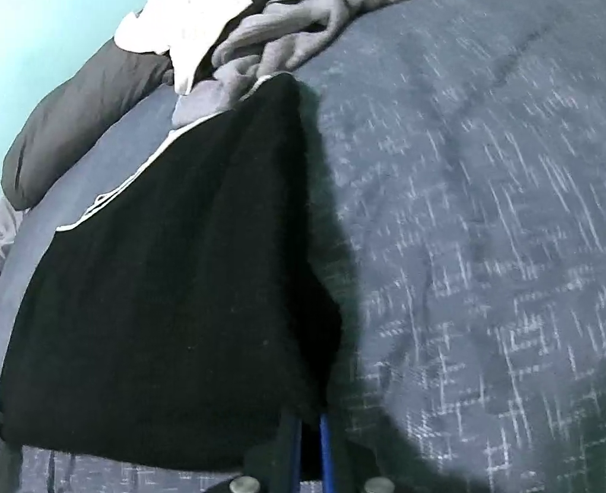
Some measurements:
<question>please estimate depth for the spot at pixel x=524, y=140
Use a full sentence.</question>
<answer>The spot at pixel x=524, y=140 has a depth from the camera of 5.7 in.</answer>
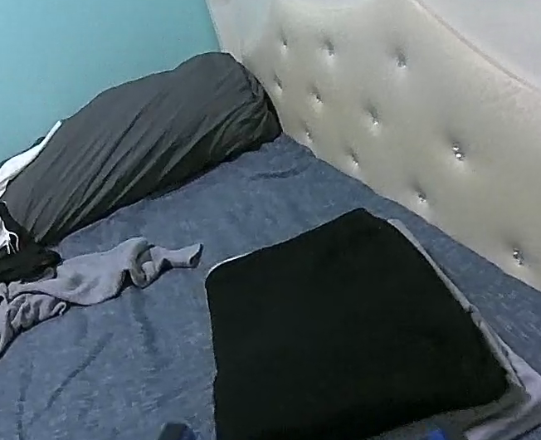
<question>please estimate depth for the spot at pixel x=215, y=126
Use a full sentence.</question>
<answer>The spot at pixel x=215, y=126 has a depth from the camera of 43.3 in.</answer>
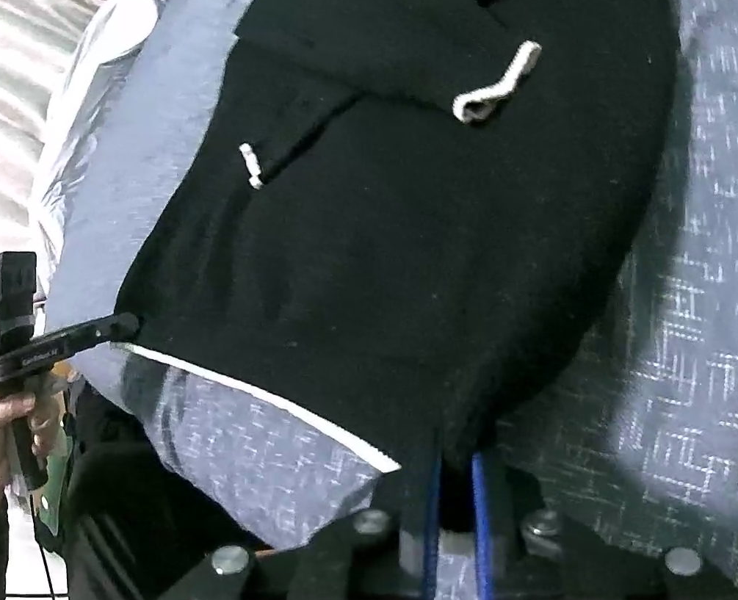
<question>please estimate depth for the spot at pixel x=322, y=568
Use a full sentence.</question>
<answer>The spot at pixel x=322, y=568 has a depth from the camera of 2.6 in.</answer>
